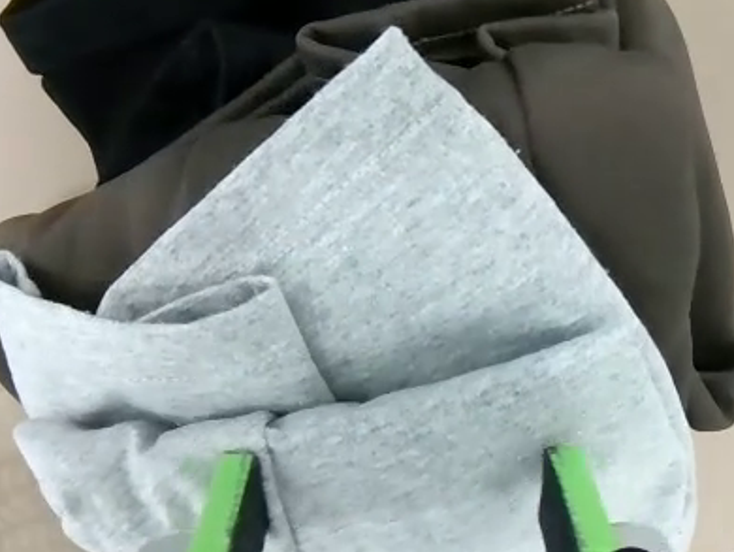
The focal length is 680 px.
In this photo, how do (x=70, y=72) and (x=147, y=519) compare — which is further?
(x=70, y=72)

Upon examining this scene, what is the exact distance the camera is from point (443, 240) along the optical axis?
13.3 cm

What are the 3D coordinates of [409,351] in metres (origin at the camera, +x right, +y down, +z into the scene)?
(0.009, 0.016, 0.145)

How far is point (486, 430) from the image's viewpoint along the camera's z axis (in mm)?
142

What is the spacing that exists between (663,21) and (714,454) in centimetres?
25.7

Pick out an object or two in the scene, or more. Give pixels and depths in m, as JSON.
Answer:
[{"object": "light grey garment", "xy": [409, 260], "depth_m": 0.135}, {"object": "dark brown garment", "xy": [635, 166], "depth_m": 0.134}]

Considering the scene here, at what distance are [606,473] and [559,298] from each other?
0.152ft

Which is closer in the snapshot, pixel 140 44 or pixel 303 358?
pixel 303 358

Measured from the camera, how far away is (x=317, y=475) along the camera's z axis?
14.6cm

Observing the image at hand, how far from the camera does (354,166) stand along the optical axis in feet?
0.421

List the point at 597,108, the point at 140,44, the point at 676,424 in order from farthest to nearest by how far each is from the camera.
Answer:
the point at 140,44 > the point at 676,424 > the point at 597,108

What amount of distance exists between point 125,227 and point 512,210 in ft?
0.318

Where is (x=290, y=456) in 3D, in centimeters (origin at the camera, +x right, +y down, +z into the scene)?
(-1.7, 3.9, 14.5)

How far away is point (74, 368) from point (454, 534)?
9.9cm

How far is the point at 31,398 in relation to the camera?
164 mm

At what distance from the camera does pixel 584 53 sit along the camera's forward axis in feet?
0.432

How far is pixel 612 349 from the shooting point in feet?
0.448

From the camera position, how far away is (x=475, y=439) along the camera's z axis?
5.61 inches
